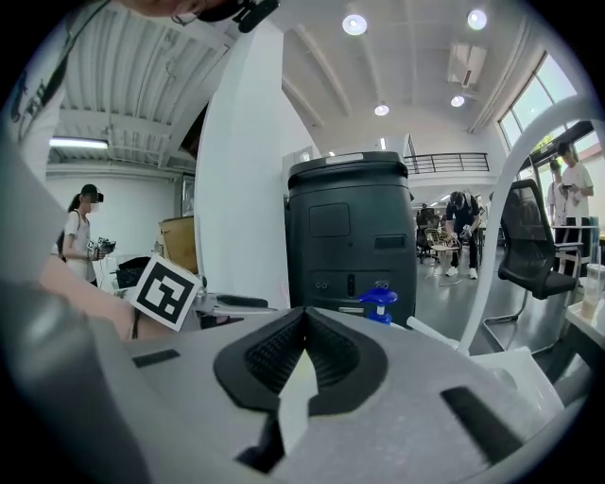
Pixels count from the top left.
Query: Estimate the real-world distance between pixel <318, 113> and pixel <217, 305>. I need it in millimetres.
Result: Around 6170 millimetres, point to point.
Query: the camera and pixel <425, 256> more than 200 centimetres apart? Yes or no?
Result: Yes.
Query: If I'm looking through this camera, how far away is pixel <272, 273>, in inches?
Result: That's 19.4 inches.
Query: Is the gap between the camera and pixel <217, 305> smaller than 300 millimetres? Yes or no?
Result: Yes.
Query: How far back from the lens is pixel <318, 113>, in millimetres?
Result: That's 4178 millimetres.
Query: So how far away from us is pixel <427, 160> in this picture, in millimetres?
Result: Pixel <427, 160> sits about 3464 millimetres away.
